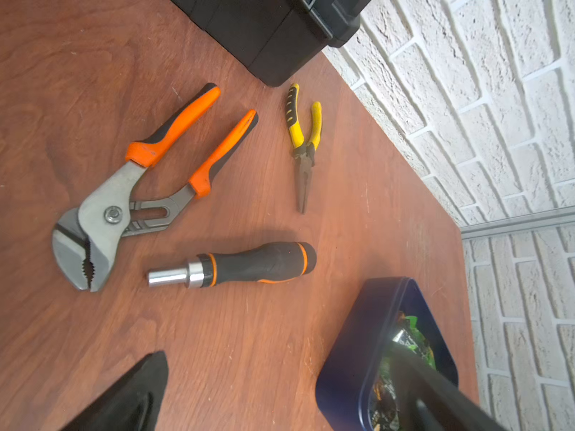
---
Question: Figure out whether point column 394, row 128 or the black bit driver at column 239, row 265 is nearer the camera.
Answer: the black bit driver at column 239, row 265

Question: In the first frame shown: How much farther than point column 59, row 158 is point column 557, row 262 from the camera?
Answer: 18.7 inches

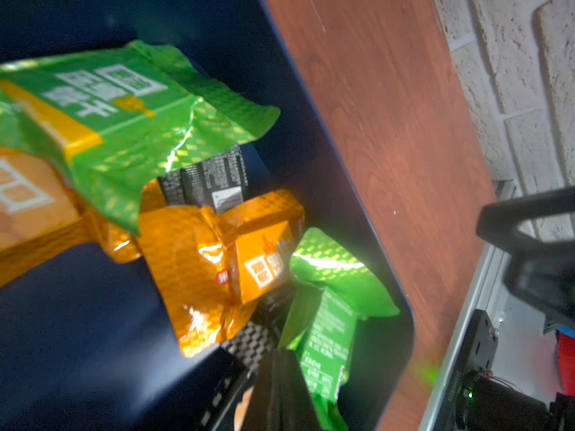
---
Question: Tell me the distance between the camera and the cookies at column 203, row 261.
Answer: 4.0 inches

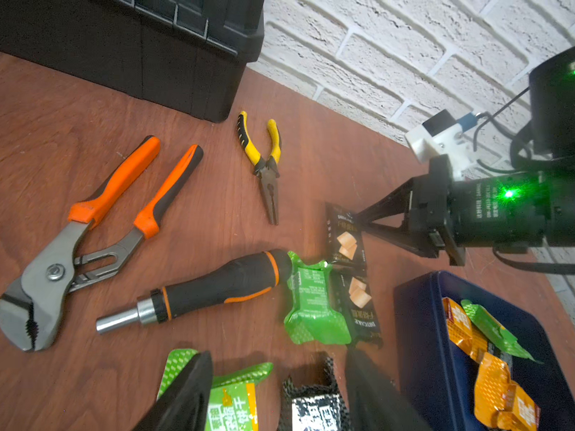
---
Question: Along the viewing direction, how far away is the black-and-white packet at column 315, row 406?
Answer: 7.2 inches

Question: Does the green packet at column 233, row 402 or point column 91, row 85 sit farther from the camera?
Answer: point column 91, row 85

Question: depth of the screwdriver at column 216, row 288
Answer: 7.4 inches

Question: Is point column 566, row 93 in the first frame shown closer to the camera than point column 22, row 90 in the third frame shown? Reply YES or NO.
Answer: NO

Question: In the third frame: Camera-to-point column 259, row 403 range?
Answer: 7.4 inches

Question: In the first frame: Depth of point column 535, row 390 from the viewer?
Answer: 22.1 inches

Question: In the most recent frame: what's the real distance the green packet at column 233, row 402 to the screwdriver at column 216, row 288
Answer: 2.9 inches

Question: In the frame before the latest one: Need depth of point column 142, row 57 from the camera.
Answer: 3.9 inches

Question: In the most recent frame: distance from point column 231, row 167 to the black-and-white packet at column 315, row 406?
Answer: 9.4 inches

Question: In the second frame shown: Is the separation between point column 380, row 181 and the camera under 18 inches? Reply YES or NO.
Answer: YES

